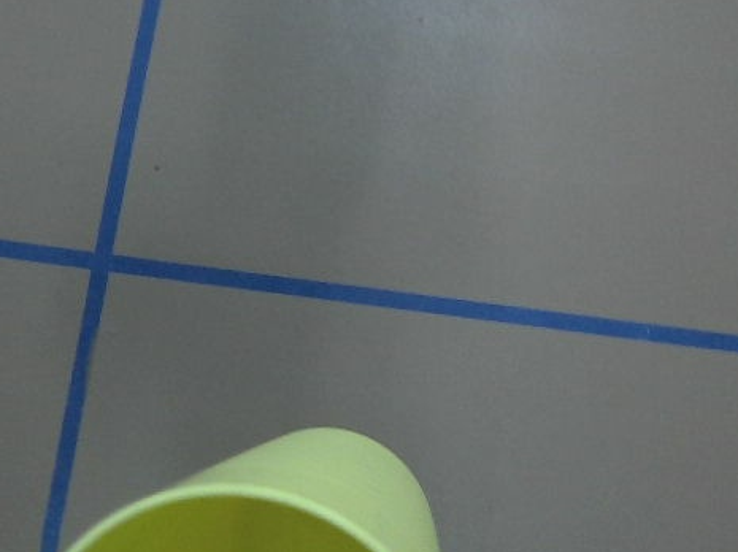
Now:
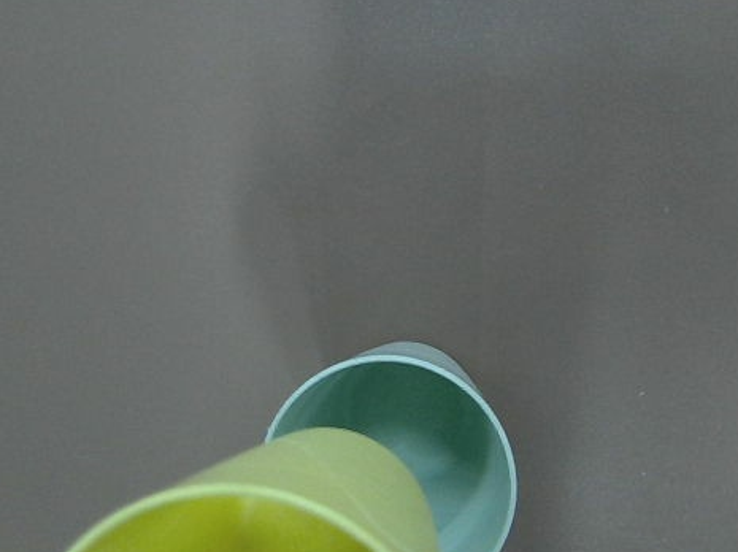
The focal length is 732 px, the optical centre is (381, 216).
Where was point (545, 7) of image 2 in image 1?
[542, 430]
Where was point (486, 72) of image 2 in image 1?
[496, 474]
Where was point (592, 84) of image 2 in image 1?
[571, 492]
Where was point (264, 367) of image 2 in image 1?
out of view
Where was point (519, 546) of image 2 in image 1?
out of view
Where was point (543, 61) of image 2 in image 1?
[538, 470]
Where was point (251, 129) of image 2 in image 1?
hidden
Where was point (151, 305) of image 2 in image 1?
out of view
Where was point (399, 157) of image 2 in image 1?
hidden
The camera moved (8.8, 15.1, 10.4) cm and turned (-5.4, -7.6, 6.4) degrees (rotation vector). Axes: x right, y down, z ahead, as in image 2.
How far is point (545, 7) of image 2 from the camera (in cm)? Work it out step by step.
In image 1: (542, 430)
Lens distortion: small
Corrected for the turn = (542, 430) rotated by (5.4, 7.6, -6.4) degrees = (662, 339)
Disparity in y = 339 - 7 = 332 px
Pixels from centre = 339 - 216 = 123 px
Depth = (focal length · move down - pixels from centre · move ahead) / disparity = (732 · 15.1 - 123 · 10.4) / 332 = (11053.2 - 1279.2) / 332 = 9774 / 332 = 29.4 cm
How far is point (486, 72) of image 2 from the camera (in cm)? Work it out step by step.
In image 1: (496, 474)
Lens distortion: small
Corrected for the turn = (496, 474) rotated by (5.4, 7.6, -6.4) degrees = (618, 386)
Disparity in y = 386 - 72 = 314 px
Pixels from centre = 386 - 216 = 170 px
Depth = (focal length · move down - pixels from centre · move ahead) / disparity = (732 · 15.1 - 170 · 10.4) / 314 = (11053.2 - 1768) / 314 = 9285.2 / 314 = 29.6 cm
